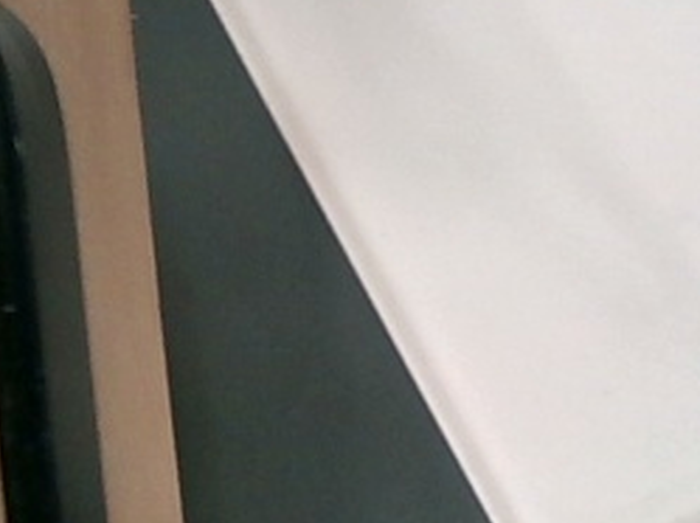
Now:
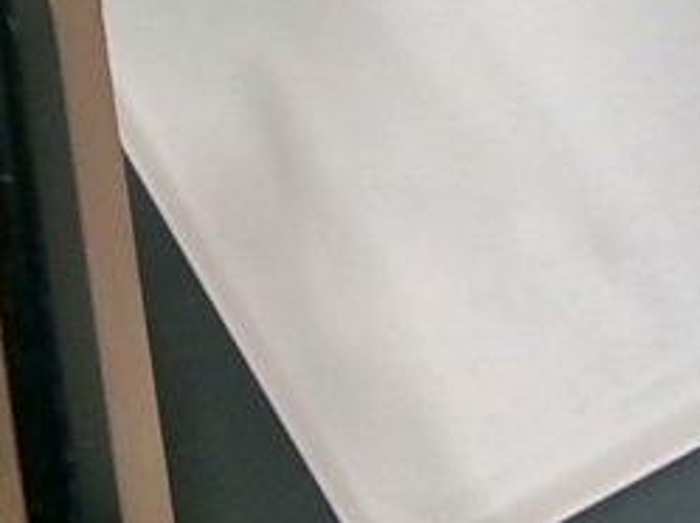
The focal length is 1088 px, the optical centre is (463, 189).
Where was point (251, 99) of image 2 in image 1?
[421, 97]
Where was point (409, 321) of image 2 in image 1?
[575, 332]
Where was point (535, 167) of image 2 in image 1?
out of view
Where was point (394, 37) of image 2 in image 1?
[573, 39]
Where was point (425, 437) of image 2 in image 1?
[587, 449]
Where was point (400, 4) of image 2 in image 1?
[580, 5]
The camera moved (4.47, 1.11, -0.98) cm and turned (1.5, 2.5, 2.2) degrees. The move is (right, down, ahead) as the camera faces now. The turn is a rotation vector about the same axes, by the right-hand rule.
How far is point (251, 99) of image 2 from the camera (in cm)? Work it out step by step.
Same point in image 1: (421, 97)
Lens distortion: small
With the camera's turn undone = (421, 97) rotated by (-1.5, -2.5, -2.2) degrees = (371, 128)
Disparity in x = 371 − 251 = 120 px
Pixels from centre = 371 − 463 = -92 px
Depth = (focal length × move right − pixels from centre × move ahead) / disparity = (1088 × 4.47 − (-92) × (-0.98)) / 120 = (4863.36 − 90.16) / 120 = 4773.2 / 120 = 39.8 cm
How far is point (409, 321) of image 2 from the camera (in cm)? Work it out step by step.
Same point in image 1: (575, 332)
Lens distortion: small
With the camera's turn undone = (575, 332) rotated by (-1.5, -2.5, -2.2) degrees = (533, 357)
Disparity in x = 533 − 409 = 124 px
Pixels from centre = 533 − 463 = 70 px
Depth = (focal length × move right − pixels from centre × move ahead) / disparity = (1088 × 4.47 − 70 × (-0.98)) / 124 = (4863.36 − (-68.6)) / 124 = 4931.96 / 124 = 39.8 cm
